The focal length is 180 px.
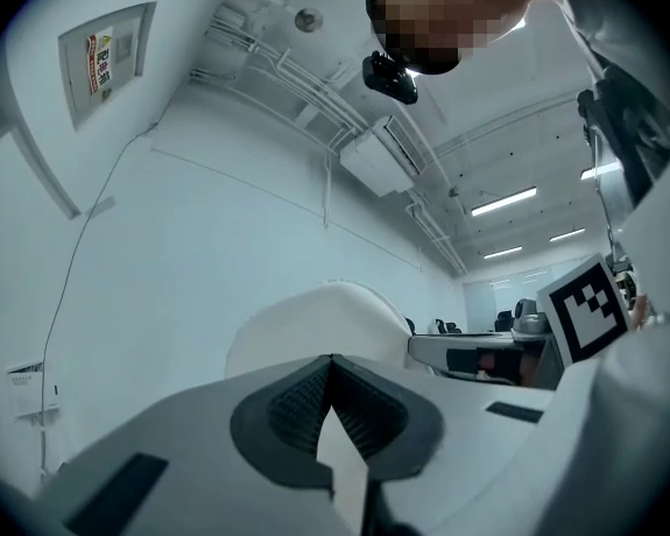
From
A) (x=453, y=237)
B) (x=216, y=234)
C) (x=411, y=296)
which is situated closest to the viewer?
(x=216, y=234)

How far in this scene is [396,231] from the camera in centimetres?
272.7

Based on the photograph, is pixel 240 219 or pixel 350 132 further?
pixel 350 132

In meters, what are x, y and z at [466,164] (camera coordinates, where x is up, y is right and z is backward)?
(1.702, 2.184, -2.293)

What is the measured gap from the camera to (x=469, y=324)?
4.768m

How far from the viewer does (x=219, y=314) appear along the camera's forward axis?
2.931 ft

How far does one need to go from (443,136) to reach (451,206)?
1.968 metres

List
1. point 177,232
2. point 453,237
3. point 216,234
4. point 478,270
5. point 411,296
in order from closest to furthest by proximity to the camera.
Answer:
point 177,232 → point 216,234 → point 411,296 → point 453,237 → point 478,270

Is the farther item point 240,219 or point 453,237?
point 453,237

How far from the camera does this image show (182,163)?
2.754 ft

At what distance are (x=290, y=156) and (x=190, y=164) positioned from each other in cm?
91.6

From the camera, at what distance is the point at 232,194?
107.8 cm

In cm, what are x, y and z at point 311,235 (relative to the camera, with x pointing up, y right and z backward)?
(28.2, -20.3, -151.1)

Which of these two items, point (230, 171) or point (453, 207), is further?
point (453, 207)

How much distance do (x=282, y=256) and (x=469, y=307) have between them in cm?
615.2

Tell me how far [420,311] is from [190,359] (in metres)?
3.055

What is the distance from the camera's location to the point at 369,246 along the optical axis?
2.111 metres

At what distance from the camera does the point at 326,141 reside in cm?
186.0

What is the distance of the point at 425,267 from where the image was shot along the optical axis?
3.400m

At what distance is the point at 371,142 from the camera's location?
152.1 cm

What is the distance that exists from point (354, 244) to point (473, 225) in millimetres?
4083

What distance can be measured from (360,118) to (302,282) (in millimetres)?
1721

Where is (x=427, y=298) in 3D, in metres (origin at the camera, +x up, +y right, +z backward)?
(-0.580, 1.750, -3.112)
